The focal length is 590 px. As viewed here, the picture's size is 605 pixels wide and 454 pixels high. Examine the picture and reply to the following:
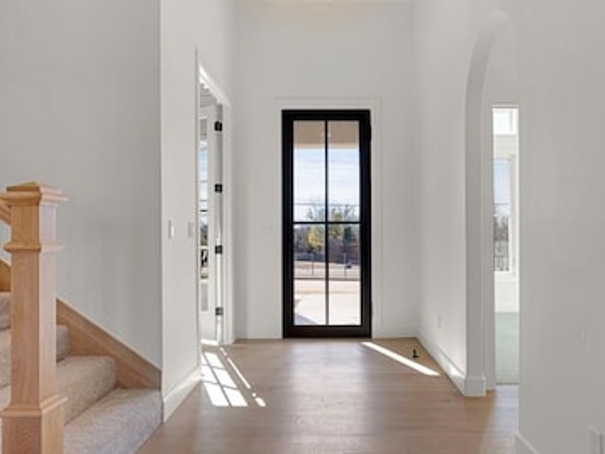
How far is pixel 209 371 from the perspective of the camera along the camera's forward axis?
4.59 meters

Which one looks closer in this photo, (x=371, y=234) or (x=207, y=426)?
(x=207, y=426)

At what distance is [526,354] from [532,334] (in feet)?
0.44

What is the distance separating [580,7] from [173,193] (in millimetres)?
2438

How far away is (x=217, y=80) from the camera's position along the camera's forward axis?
5.09 meters

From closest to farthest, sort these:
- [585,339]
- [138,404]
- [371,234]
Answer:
1. [585,339]
2. [138,404]
3. [371,234]

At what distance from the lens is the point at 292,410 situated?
11.5 ft

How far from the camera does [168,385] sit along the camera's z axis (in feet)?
11.4

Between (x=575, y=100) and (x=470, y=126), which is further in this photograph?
(x=470, y=126)

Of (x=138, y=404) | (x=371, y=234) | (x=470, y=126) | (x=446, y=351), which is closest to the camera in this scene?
(x=138, y=404)

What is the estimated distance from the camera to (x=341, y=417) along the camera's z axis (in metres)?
3.36

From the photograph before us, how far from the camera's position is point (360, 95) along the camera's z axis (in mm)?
5932

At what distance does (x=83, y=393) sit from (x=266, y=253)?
3119mm

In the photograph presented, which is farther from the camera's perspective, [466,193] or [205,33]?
[205,33]

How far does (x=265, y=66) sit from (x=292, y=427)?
3910 millimetres

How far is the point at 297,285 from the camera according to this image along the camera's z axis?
5.97 m

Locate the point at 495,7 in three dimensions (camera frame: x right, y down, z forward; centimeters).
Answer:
(100, -113, 304)

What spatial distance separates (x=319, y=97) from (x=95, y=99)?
2941 mm

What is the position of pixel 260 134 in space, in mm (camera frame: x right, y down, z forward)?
(-418, -925, 6007)

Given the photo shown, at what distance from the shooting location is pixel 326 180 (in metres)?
6.01

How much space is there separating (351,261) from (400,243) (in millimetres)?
530

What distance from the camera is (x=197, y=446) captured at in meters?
2.96

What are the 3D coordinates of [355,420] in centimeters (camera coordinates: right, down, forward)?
(30, 110, 329)
